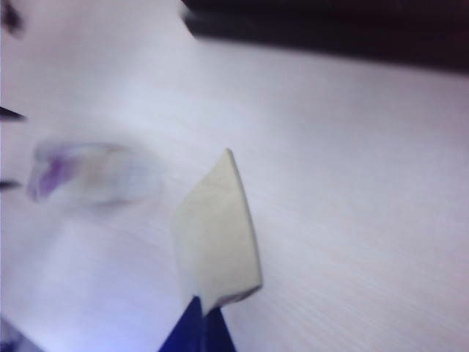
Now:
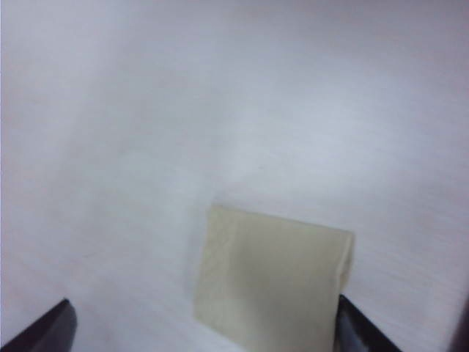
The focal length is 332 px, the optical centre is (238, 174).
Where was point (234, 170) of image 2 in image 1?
[309, 205]
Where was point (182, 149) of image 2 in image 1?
[274, 193]
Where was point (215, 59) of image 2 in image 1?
[293, 136]
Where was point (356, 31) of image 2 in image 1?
[387, 109]
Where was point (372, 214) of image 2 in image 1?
[412, 233]
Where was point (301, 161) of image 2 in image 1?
[355, 197]
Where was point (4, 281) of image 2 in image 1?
[168, 280]
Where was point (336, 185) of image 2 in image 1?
[383, 213]
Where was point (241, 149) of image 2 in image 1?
[313, 191]
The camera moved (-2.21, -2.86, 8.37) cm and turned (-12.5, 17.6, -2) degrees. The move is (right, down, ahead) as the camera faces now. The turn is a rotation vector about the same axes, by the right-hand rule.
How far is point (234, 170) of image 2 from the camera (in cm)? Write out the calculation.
Same point in image 1: (309, 205)
Lens distortion: small
Without the rotation = (309, 205) rotated by (12.5, -17.6, 2) degrees = (206, 132)
Parallax in y = 132 - 170 = -38 px
Pixels from centre = 132 - 174 = -42 px
Depth = (focal length × move down - pixels from centre × move ahead) / parallax = (332 × (-2.86) - (-42) × 8.37) / (-38) = (-949.52 - (-351.54)) / (-38) = -597.98 / (-38) = 15.7 cm
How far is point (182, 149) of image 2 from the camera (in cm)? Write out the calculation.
Same point in image 1: (274, 193)
Lens distortion: small
Without the rotation = (274, 193) rotated by (12.5, -17.6, 2) degrees = (171, 119)
Parallax in y = 119 - 149 = -30 px
Pixels from centre = 119 - 174 = -55 px
Depth = (focal length × move down - pixels from centre × move ahead) / parallax = (332 × (-2.86) - (-55) × 8.37) / (-30) = (-949.52 - (-460.35)) / (-30) = -489.17 / (-30) = 16.3 cm
